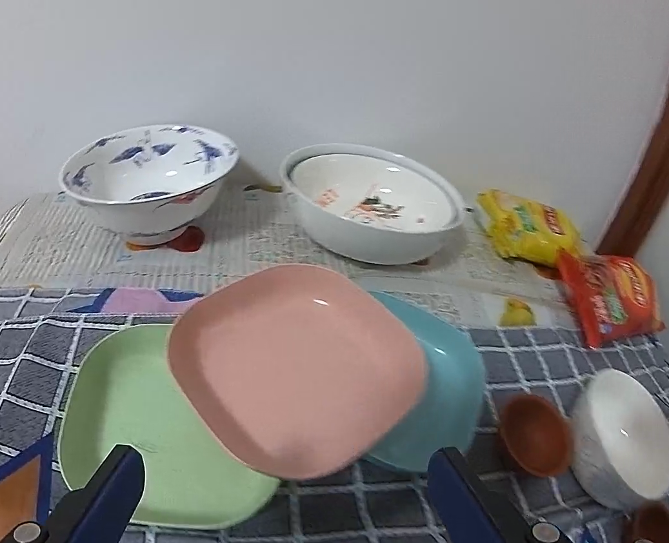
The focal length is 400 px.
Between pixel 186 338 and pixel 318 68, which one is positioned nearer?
pixel 186 338

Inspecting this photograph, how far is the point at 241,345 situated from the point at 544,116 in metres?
0.528

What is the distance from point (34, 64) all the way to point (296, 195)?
1.212 ft

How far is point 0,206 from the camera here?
0.414 metres

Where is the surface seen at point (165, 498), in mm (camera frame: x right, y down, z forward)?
(-99, 132, 191)

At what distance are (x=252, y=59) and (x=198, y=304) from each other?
0.312 meters

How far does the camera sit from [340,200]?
0.470 m

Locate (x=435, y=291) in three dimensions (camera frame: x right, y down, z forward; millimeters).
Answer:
(100, 17, 385)

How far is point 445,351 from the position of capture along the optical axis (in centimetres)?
31.4

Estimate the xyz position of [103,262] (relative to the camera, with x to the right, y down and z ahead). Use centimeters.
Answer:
(-22.3, -1.6, 34.2)

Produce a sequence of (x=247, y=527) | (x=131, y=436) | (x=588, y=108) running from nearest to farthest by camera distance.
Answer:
1. (x=247, y=527)
2. (x=131, y=436)
3. (x=588, y=108)

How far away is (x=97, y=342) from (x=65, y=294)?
0.257 ft

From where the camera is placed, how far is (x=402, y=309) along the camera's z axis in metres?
0.329

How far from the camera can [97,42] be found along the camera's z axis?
34.4 cm

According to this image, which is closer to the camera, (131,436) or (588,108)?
(131,436)

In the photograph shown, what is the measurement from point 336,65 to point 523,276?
1.103 ft

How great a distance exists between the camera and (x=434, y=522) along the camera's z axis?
0.209 m

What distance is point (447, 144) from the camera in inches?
20.13

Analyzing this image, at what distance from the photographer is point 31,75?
0.336 meters

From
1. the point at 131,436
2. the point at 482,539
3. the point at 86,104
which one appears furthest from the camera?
the point at 86,104

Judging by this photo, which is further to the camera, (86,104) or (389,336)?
(86,104)

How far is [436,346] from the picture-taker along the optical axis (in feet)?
1.046

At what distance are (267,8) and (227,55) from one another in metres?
0.072
